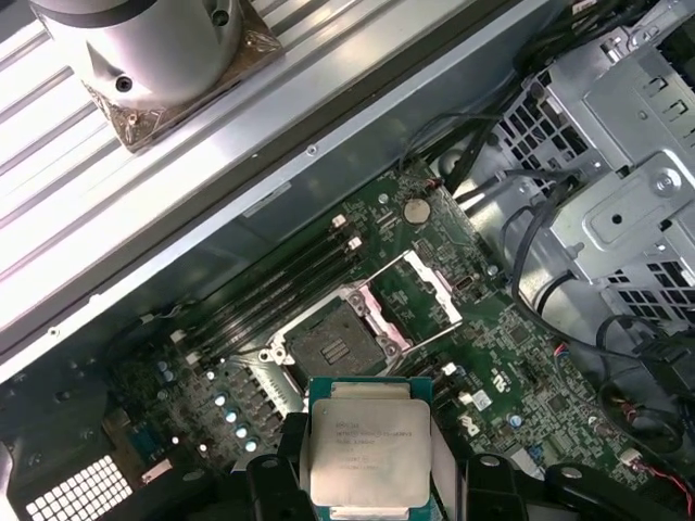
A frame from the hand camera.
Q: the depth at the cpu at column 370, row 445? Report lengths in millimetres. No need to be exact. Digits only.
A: 153
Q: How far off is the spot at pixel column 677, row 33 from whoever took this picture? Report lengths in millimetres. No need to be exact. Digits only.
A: 253
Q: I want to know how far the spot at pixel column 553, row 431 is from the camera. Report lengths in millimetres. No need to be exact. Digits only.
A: 322
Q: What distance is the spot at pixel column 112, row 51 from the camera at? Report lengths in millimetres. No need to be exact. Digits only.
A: 297
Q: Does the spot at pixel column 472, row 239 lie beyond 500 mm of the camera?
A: no
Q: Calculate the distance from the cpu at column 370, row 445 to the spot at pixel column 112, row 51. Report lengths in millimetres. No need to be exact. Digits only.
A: 310
